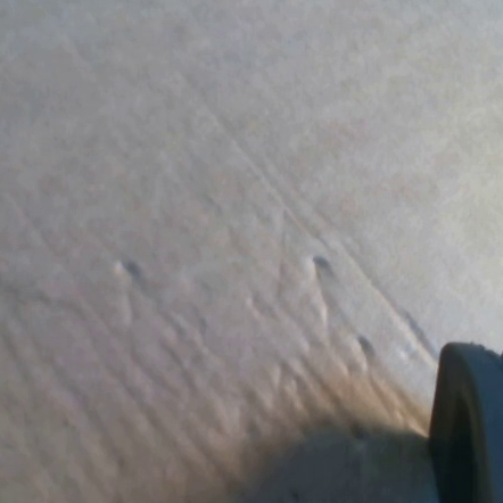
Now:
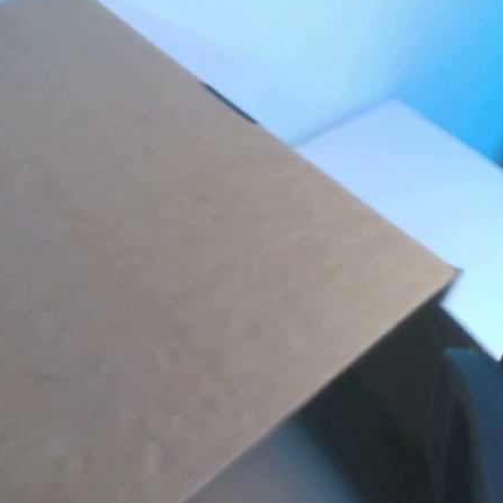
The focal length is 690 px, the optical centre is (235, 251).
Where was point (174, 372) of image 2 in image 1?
[318, 371]
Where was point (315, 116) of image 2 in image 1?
out of view
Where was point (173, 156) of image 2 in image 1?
out of view
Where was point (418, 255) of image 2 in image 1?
out of view
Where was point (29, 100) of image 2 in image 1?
out of view
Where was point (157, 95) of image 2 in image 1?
out of view
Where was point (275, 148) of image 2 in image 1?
out of view
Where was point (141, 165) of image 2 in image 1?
out of view
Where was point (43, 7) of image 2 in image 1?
out of view
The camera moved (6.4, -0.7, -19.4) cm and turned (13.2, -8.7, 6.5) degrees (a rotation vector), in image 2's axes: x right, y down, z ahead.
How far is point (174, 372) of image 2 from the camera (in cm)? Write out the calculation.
In image 1: (318, 371)
Lens distortion: small
With the camera's turn undone = (318, 371) rotated by (-13.2, 8.7, -6.5) degrees = (462, 534)
Disparity in x = 462 - 174 = 288 px
Pixels from centre = 462 - 235 = 227 px
Depth = (focal length * move right - pixels from centre * move ahead) / disparity = (690 * 6.4 - 227 * (-19.4)) / 288 = (4416 - (-4403.8)) / 288 = 8819.8 / 288 = 30.6 cm
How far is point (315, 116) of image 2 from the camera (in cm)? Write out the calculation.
In image 1: out of view, so can't triangulate
Depth by eye ≈ 72.9 cm
